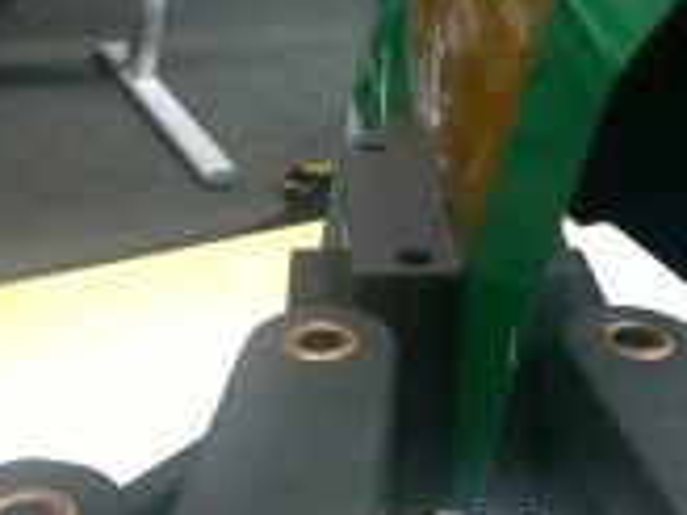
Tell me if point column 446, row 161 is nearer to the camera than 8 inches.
yes
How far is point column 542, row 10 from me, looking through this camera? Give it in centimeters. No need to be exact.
8 centimeters
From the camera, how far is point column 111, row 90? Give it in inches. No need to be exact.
73 inches
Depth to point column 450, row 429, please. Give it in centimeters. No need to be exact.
9 centimeters
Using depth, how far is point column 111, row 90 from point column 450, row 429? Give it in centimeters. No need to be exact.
187 centimeters
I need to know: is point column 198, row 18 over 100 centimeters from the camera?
yes
